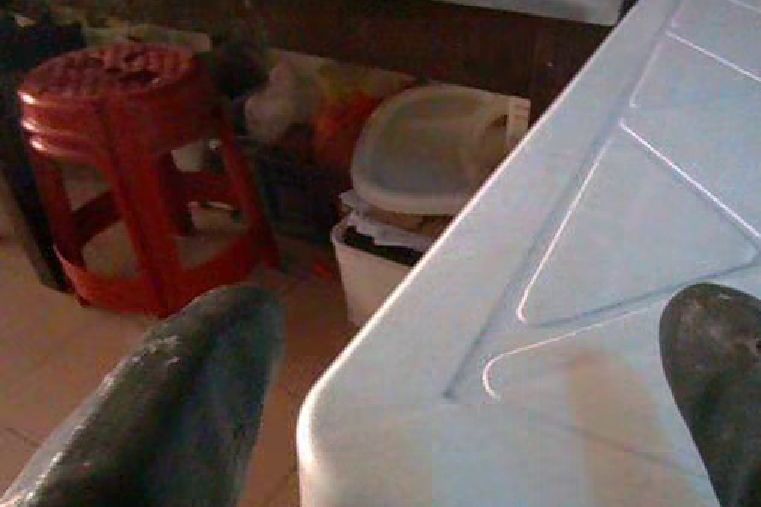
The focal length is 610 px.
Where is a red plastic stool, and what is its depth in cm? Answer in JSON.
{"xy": [110, 110], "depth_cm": 85.8}
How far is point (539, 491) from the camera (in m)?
0.113
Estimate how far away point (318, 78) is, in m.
1.105
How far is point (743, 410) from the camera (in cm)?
7.6
